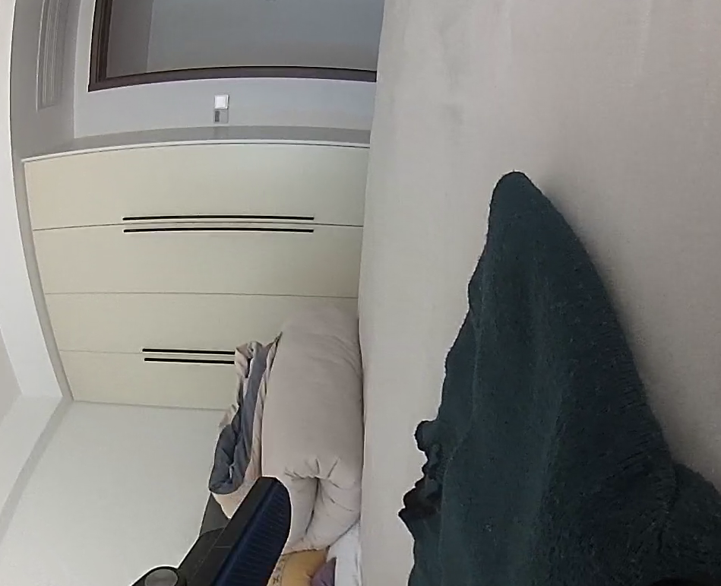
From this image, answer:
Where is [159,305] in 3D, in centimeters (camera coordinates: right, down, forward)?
(-112.5, 3.3, 246.3)

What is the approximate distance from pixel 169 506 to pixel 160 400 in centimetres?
77.0

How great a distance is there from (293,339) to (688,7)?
147.7 centimetres

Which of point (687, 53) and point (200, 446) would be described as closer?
point (687, 53)

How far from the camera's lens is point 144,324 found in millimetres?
2496

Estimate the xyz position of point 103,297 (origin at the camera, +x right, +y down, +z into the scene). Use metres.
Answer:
(-1.468, -0.030, 2.394)

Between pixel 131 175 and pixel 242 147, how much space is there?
60.5cm

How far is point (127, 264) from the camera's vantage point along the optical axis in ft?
7.674

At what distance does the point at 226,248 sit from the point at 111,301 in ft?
2.495

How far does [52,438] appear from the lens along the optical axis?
2401 millimetres

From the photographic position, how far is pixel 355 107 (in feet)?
8.905

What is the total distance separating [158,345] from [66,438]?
0.890 meters

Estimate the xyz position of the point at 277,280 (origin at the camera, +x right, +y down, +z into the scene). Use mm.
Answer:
(-444, -76, 2497)

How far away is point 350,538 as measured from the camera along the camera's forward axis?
1302 millimetres

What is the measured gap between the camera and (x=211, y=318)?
254.3cm

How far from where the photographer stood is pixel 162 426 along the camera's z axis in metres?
2.608

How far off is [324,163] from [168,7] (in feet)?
6.219

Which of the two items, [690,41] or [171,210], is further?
[171,210]

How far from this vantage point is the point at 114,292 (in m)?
2.390

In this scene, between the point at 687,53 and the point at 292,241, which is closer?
the point at 687,53

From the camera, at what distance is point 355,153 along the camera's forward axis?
2238 mm
